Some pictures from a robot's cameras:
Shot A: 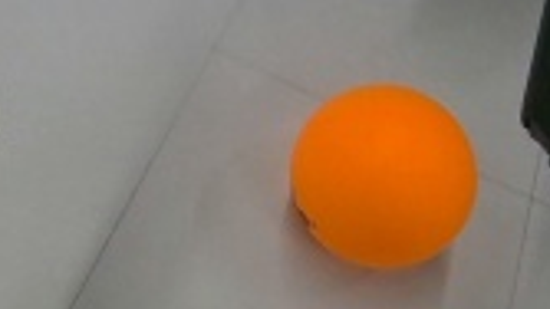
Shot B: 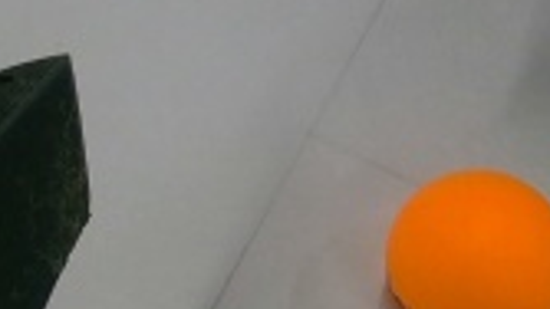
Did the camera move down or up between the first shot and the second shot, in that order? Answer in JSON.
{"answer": "up"}
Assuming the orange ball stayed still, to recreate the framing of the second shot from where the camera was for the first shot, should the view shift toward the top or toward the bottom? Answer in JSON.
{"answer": "toward the top"}
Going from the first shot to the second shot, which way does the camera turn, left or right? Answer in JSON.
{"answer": "left"}
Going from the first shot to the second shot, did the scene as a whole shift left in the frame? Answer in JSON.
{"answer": "no"}
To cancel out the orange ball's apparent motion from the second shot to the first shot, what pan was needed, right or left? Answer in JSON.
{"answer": "left"}
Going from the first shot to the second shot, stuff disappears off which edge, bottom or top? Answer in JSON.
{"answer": "bottom"}
